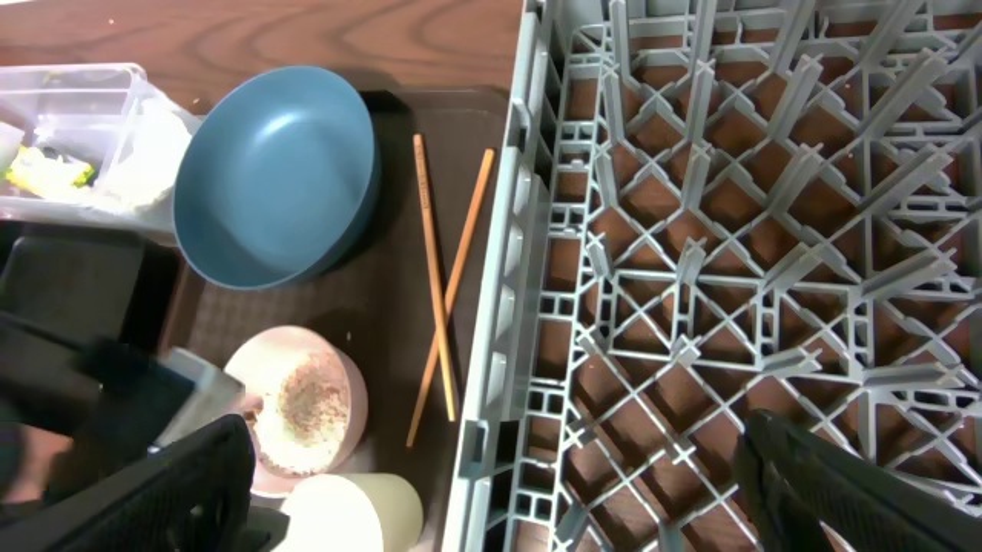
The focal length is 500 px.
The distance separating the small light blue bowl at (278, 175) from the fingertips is 441 millimeters.
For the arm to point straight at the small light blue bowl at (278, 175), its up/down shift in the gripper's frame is 39 millimeters down.
